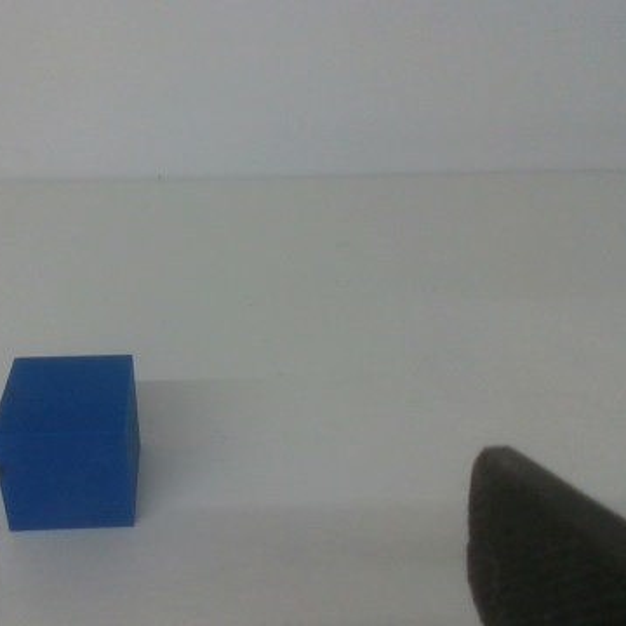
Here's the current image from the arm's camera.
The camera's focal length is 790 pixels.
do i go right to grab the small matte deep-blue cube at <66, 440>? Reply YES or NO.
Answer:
NO
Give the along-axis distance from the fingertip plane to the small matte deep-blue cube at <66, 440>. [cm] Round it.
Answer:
16 cm in the pointing direction.
